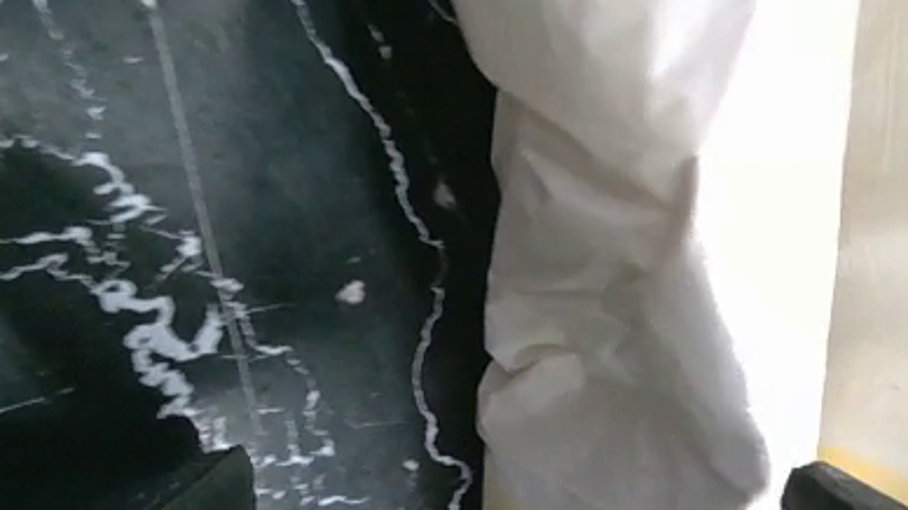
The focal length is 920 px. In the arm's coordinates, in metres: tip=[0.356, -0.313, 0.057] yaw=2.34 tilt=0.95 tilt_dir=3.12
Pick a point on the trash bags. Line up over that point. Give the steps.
Trash bags: pixel (649, 263)
Where the gripper would land: (370, 419)
Gap right in the image ≈ 0.015 m
Gap up in the image ≈ 0.036 m
Image right, in the arm's axes = (cos(yaw), sin(yaw)) = (cos(2.34), sin(2.34)) = (-0.696, 0.718)
Image up, in the arm's axes = (-sin(yaw), cos(yaw)) = (-0.718, -0.696)
Move = gap right × image right + gap up × image up = 0.015 × (-0.696, 0.718) + 0.036 × (-0.718, -0.696) = (-0.036, -0.014) m
New position = tip + move = (0.356, -0.313) + (-0.036, -0.014) = (0.320, -0.327) m
Distance to move = √((-0.036)² + (-0.014)²) = 0.039 m
Lined up to begin with (within 0.02 m)? 0.039 ≥ 0.02, so no
